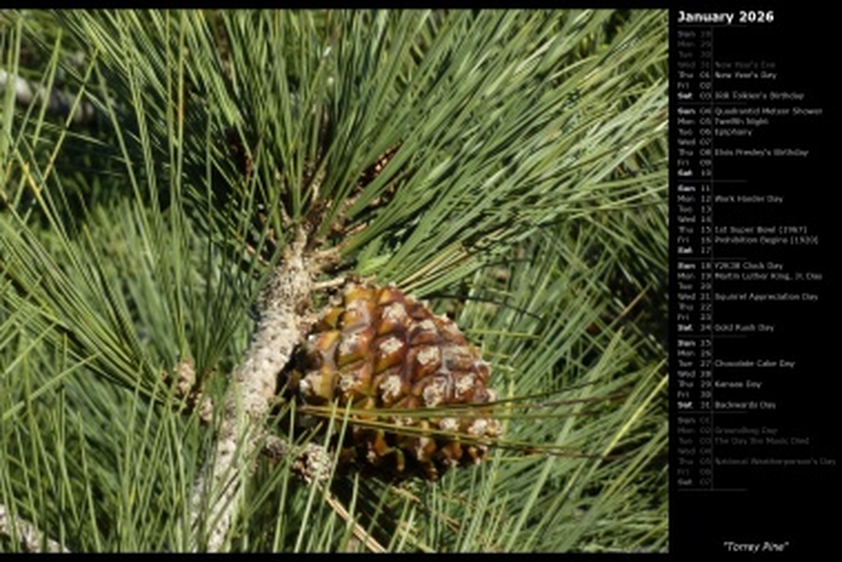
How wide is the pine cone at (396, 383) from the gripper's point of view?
about 0.12 m
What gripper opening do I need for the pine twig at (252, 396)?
about 0.02 m
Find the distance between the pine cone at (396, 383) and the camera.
about 1.27 m
